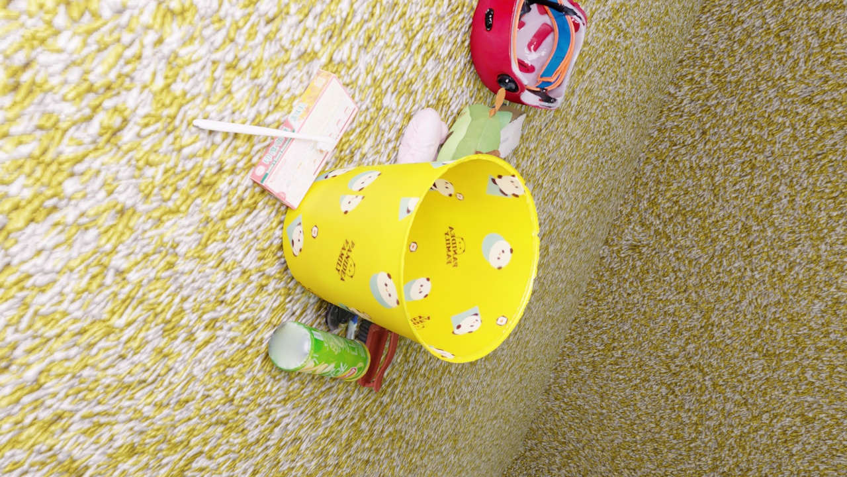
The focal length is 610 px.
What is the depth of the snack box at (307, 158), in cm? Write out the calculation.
Edges: (341, 82), (270, 193)
True size parallel to the image plane ≈ 15.9 cm
Size in pixels = √((341 - 270)² + (193 - 82)²) = 132 px
Depth = focal length × true size / size in pixels = 610 × 15.9 / 132 = 73.5 cm
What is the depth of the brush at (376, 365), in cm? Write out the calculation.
Edges: (384, 328), (370, 387)
True size parallel to the image plane ≈ 11.2 cm
Size in pixels = √((384 - 370)² + (387 - 328)²) = 61 px
Depth = focal length × true size / size in pixels = 610 × 11.2 / 61 = 112.0 cm
